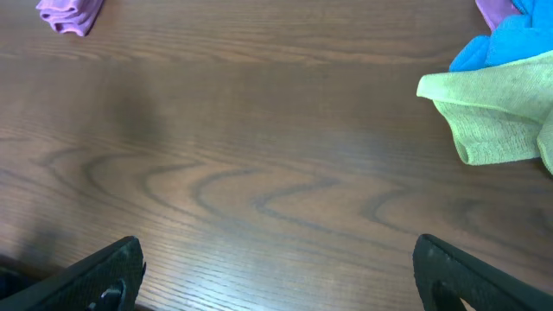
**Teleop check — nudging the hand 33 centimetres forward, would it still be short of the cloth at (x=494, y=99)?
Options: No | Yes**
No

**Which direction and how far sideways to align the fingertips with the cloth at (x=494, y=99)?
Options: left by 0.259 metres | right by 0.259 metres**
right by 0.259 metres

